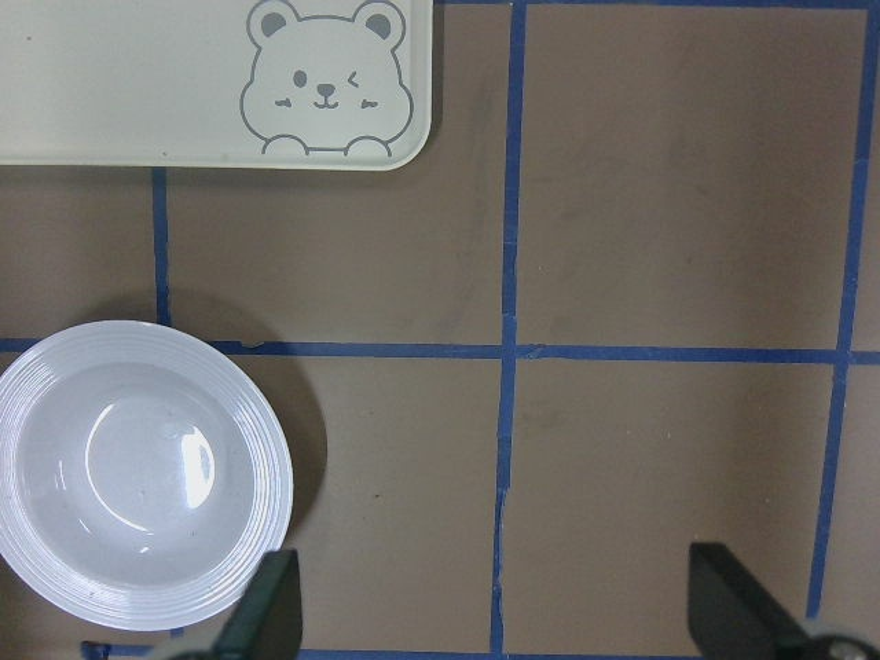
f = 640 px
Question: How far should I advance the hand so its fingertips are level with the round plate at pixel 147,475?
a. 8.2 cm
b. 29.9 cm
c. 15.7 cm
d. 4.3 cm
Answer: b.

Question: My fingers vs the round plate at pixel 147,475: how far apart, left to right?
a. 22.9 cm left
b. 22.9 cm right
Answer: a.

